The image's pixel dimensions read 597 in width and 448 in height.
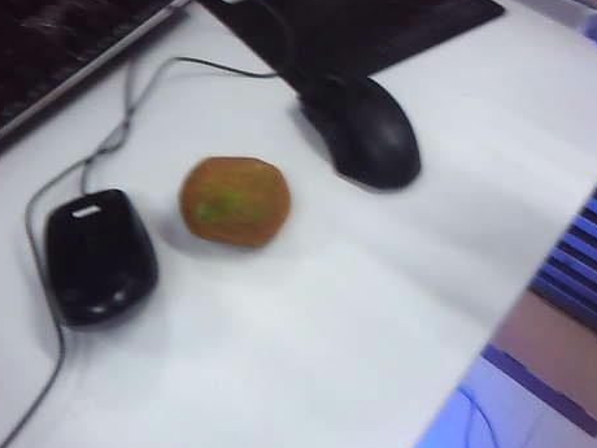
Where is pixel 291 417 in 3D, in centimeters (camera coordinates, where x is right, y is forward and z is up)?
(-0.4, 31.3, -10.3)

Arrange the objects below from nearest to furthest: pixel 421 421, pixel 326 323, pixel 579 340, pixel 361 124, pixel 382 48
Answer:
pixel 421 421 → pixel 326 323 → pixel 361 124 → pixel 382 48 → pixel 579 340

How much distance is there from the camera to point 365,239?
0.393 m

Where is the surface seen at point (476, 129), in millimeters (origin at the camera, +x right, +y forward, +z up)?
(141, 472, 75)

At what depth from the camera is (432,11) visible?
22.48 inches

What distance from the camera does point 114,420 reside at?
303mm

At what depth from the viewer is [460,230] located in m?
0.406

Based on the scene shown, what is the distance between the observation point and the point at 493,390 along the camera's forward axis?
1144 mm

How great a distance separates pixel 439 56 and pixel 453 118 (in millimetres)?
81

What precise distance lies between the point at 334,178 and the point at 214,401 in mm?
184

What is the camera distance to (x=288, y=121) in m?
0.459

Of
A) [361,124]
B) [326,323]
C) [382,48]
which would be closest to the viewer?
[326,323]

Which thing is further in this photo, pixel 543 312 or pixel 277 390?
pixel 543 312

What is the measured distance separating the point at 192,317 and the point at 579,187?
29.8 centimetres

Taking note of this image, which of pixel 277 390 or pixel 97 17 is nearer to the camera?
pixel 277 390

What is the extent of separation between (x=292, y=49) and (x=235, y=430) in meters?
0.334

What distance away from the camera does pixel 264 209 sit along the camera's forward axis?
1.137 ft

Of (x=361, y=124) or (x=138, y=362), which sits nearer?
(x=138, y=362)

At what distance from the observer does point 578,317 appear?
1233mm

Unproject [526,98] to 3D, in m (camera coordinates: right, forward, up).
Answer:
(0.191, 0.503, 0.105)

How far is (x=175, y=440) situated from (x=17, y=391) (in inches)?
3.49

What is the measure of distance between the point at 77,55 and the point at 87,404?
0.261 m

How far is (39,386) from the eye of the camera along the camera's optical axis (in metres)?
0.310
